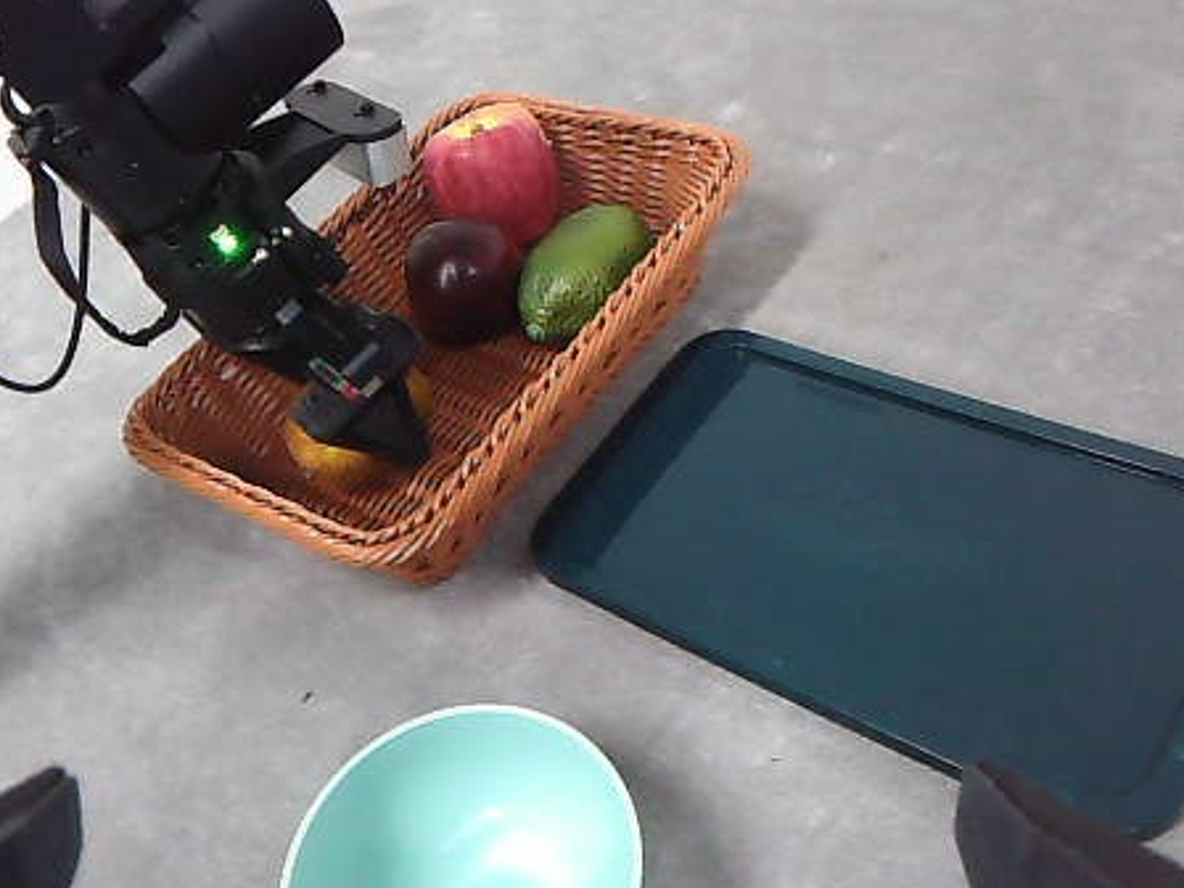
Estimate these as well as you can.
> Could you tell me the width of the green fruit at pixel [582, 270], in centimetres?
Approx. 4.3cm
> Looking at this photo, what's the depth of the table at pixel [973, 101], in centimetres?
Approx. 65.3cm
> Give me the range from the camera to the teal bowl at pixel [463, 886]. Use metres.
Approx. 0.430m
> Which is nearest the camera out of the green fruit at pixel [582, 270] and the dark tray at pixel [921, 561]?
The dark tray
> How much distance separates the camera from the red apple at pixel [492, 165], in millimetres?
Approx. 596mm
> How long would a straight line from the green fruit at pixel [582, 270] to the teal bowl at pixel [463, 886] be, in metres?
Approx. 0.279m
